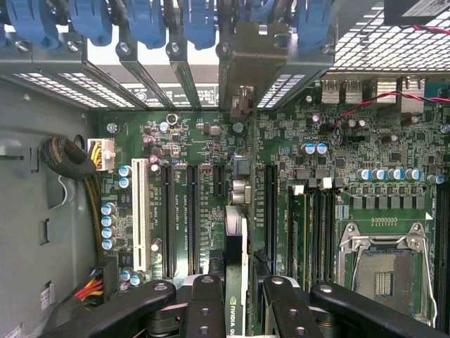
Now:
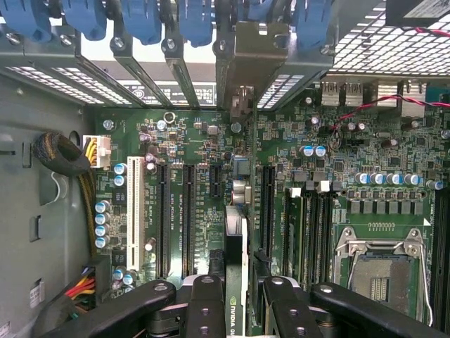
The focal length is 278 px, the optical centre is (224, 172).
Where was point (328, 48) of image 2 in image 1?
[329, 47]
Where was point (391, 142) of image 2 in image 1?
[391, 138]
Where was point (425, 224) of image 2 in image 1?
[427, 218]
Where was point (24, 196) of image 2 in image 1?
[32, 200]
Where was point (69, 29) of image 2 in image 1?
[76, 36]
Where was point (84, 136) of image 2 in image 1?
[89, 140]
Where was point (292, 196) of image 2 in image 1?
[295, 193]
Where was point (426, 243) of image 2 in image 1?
[429, 237]
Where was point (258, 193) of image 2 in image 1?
[261, 192]
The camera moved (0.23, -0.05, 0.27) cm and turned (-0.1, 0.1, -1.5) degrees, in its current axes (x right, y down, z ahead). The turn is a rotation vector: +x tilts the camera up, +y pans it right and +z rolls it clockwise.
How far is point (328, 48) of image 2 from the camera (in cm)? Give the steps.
Match in image 1: (329, 47)
Lens distortion: small
Corrected for the turn = (329, 47) rotated by (0.1, -0.1, 1.5) degrees = (332, 49)
Parallax in x = 332 − 328 = 4 px, too small to triangulate
Estimated depth ≈ 10.9 cm
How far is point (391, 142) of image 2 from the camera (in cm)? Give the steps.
Match in image 1: (391, 138)
Lens distortion: small
Corrected for the turn = (391, 138) rotated by (0.1, -0.1, 1.5) degrees = (391, 142)
Parallax in x = 391 − 391 = 0 px, too small to triangulate
Estimated depth ≈ 21.4 cm
